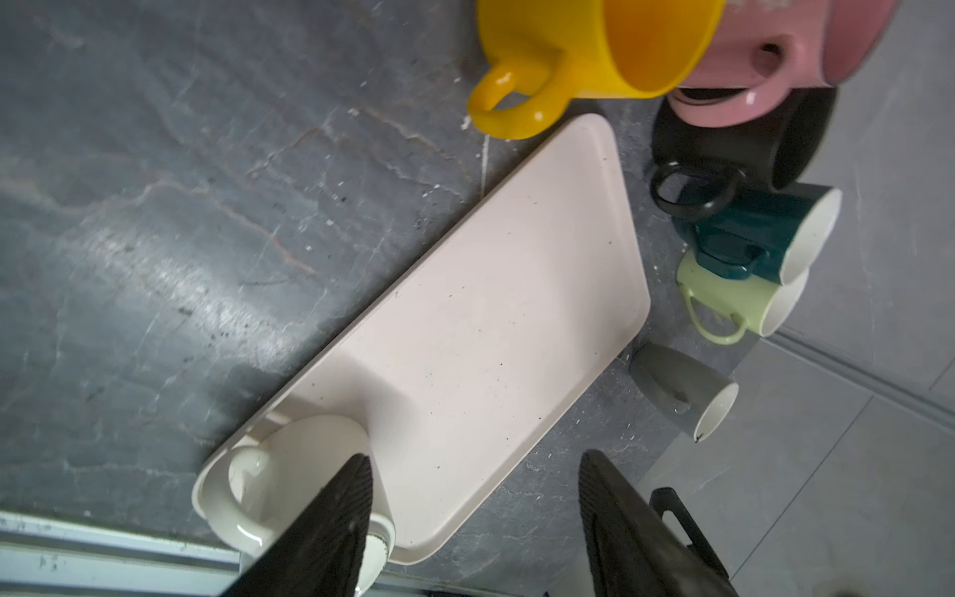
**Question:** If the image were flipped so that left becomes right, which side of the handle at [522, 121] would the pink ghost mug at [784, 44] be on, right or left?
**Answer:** left

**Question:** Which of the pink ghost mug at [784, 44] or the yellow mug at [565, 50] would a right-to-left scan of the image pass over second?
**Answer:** the yellow mug

